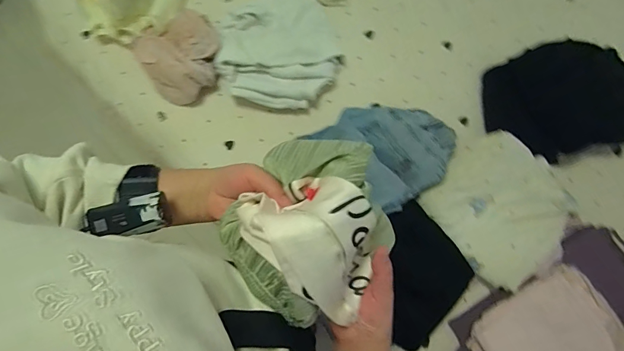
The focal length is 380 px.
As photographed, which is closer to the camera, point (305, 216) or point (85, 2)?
point (305, 216)

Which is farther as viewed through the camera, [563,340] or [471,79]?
[471,79]

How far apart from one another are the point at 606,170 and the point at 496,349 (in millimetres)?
482

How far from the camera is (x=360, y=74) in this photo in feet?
2.88

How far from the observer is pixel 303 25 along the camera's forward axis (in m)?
0.85

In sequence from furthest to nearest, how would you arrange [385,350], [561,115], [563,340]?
1. [561,115]
2. [563,340]
3. [385,350]

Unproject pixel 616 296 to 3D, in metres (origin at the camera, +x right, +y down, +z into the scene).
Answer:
(0.615, 0.245, 0.760)

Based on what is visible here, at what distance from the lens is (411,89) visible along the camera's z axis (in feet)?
2.85

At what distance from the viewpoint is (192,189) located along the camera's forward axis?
0.40m

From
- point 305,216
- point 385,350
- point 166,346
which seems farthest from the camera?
point 385,350

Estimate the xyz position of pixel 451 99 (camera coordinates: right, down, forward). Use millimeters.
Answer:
(321, -174, 866)

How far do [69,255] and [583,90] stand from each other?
973 millimetres

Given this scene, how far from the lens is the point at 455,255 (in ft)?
2.50

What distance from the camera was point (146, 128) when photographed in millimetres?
867

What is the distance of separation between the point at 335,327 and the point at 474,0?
859 mm

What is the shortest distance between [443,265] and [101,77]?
87.5 cm

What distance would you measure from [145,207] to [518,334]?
2.334 feet

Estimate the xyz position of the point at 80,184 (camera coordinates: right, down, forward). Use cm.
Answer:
(-21.7, 0.8, 35.4)

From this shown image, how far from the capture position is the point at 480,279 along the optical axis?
78.2 centimetres

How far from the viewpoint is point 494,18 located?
2.970ft

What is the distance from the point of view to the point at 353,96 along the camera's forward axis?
2.856 ft

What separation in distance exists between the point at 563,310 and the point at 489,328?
0.462 ft

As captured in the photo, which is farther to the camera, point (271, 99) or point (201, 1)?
point (201, 1)
